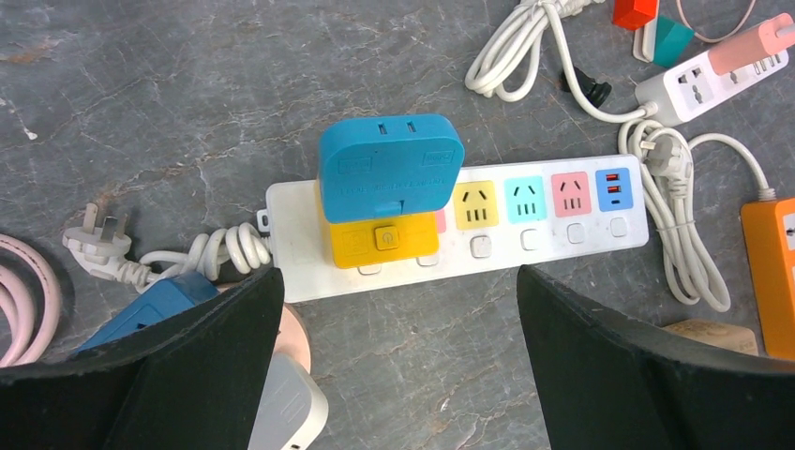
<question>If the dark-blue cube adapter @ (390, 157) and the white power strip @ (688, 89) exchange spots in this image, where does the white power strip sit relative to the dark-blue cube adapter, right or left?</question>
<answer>left</answer>
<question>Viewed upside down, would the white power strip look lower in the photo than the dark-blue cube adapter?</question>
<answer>yes</answer>
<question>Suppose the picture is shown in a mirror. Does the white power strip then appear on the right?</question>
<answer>no</answer>
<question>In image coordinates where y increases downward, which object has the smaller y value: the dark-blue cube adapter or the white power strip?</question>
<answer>the white power strip</answer>
